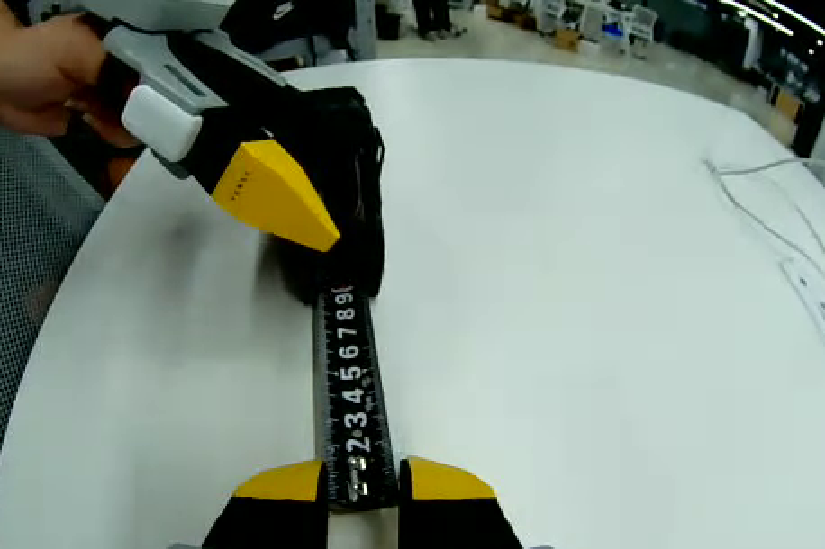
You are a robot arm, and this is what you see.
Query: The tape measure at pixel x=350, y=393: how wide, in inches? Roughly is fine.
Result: roughly 1 inch
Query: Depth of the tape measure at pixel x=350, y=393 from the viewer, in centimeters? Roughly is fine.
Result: roughly 13 centimeters
